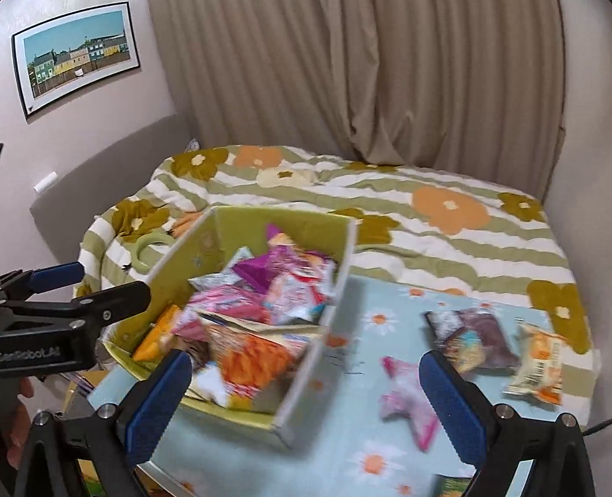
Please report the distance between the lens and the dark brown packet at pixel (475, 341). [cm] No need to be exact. Approximately 26 cm
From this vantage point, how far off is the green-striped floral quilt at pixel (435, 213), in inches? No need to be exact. Approximately 34 in
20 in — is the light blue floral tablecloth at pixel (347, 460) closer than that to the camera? Yes
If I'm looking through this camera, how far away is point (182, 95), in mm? Approximately 1296 mm
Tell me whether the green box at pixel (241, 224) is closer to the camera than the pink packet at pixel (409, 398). No
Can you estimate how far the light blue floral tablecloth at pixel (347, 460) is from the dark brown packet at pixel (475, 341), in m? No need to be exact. Approximately 0.20 m
